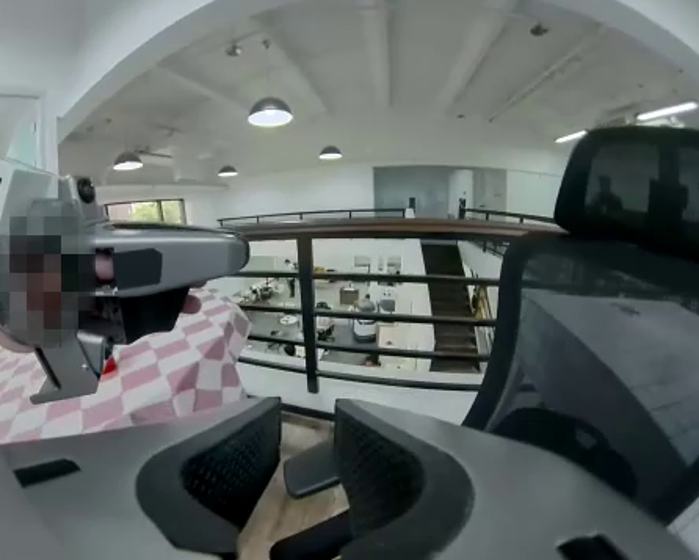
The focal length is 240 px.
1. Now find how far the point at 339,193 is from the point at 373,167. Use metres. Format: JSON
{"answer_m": 1.224}
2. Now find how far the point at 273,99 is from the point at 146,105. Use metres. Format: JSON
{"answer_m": 3.044}
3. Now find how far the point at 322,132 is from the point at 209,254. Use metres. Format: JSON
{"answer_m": 7.006}
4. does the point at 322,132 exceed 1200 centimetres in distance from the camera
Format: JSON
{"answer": false}
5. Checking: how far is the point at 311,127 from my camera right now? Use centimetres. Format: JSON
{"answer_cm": 579.4}
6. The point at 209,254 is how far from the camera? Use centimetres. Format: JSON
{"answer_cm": 11.8}
